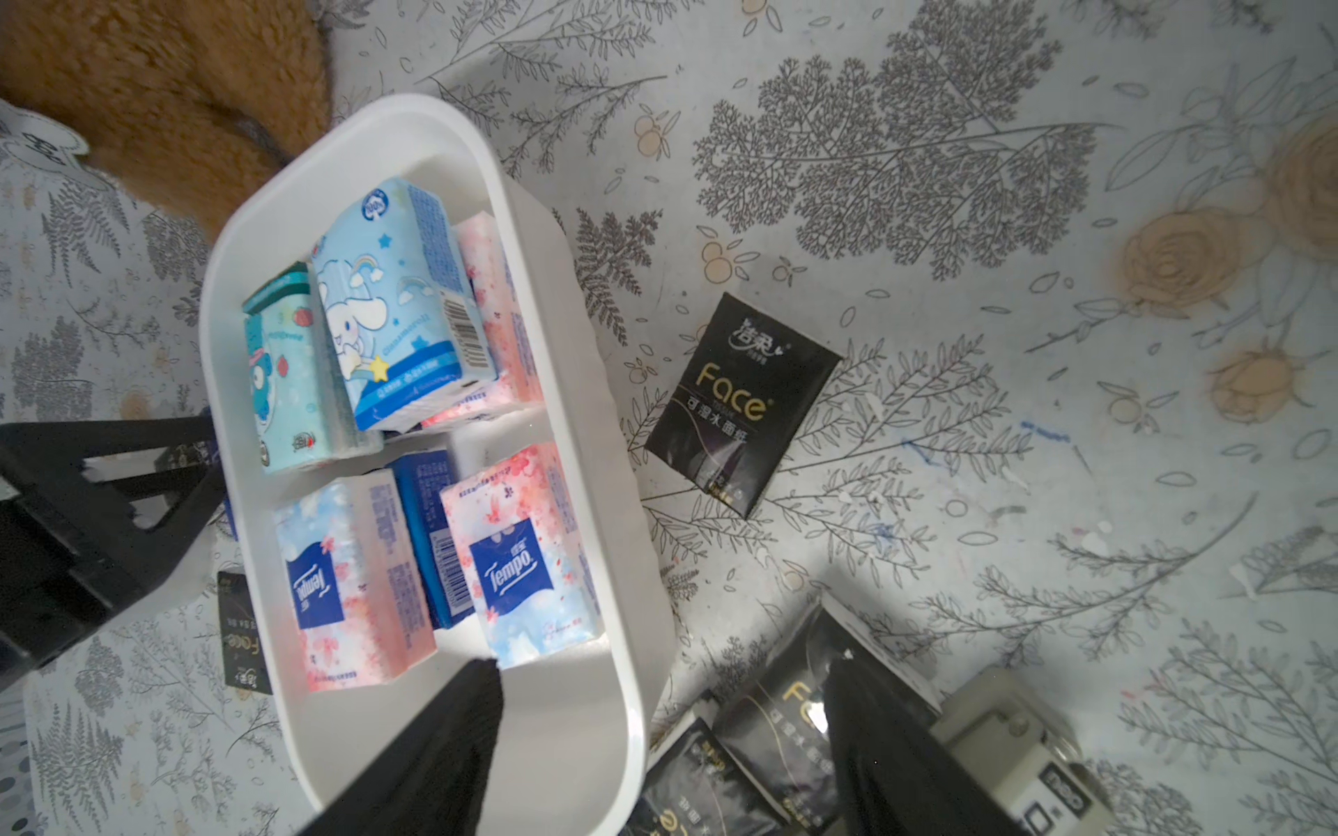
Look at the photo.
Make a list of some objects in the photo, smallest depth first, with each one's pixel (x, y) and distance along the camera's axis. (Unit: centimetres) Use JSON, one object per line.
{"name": "blue cartoon tissue pack", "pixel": [404, 320], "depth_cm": 16.1}
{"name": "black tissue pack", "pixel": [775, 728], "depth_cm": 16.2}
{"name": "black tissue pack", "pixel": [751, 380], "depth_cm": 16.2}
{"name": "black tissue pack", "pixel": [694, 787], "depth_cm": 17.3}
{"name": "pink floral tissue pack", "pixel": [356, 591], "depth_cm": 17.6}
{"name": "blue cartoon tissue pack", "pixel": [304, 417], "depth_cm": 18.1}
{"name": "pink floral tissue pack", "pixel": [513, 525], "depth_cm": 18.2}
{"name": "pink floral tissue pack", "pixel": [516, 386], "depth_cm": 18.7}
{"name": "blue cartoon tissue pack", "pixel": [420, 478], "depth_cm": 20.7}
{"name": "brown plush toy", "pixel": [159, 92], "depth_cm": 20.9}

